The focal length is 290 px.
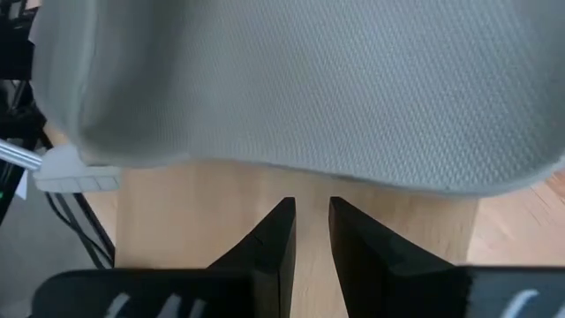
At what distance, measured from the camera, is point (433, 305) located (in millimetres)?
43

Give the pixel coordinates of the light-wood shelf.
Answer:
(220, 204)

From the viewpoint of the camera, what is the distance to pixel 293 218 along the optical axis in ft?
0.28

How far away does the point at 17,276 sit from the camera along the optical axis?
7.443 ft

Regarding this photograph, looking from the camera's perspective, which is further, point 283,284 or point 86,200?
point 86,200

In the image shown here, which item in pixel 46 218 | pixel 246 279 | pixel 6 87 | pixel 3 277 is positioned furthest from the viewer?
pixel 3 277

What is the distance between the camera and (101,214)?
43.5cm

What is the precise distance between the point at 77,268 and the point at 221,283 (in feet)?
7.99

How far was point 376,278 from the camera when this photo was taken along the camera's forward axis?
0.06 metres

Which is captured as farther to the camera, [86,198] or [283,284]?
[86,198]

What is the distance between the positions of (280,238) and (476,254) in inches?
9.02

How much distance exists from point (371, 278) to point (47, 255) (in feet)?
8.98

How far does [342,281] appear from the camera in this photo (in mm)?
87

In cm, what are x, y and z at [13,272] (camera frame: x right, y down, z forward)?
(-219.5, 90.1, 228.5)

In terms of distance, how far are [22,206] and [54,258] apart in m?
0.51

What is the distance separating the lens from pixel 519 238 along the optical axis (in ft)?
0.71

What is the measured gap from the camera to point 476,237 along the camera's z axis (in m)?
0.23

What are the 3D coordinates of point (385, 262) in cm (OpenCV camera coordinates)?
(2.1, 2.2, 6.0)
